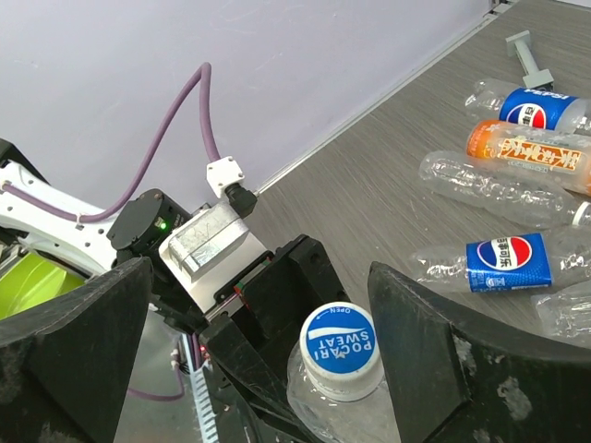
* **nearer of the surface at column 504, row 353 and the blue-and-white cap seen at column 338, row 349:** surface at column 504, row 353
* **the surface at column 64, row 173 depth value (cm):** 71.2
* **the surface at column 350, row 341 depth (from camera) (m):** 0.141
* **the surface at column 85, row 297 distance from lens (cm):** 9.8
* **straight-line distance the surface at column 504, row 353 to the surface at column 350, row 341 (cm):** 7.8
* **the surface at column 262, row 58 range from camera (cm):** 72.2
